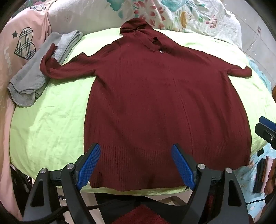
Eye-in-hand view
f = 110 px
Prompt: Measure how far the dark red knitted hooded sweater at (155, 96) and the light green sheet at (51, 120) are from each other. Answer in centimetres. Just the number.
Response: 29.5

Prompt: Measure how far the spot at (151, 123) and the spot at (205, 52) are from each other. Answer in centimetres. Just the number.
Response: 48.5

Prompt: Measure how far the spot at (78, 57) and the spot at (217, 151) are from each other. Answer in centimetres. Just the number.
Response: 52.7

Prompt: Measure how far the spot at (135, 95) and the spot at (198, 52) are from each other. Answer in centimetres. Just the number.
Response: 37.5

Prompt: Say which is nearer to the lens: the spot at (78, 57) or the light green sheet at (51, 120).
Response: light green sheet at (51, 120)

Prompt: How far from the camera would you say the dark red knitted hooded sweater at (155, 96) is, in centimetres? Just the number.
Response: 23.8

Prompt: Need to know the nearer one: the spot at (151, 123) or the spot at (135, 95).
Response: spot at (151, 123)

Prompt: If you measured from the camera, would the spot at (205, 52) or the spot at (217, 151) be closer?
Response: spot at (217, 151)

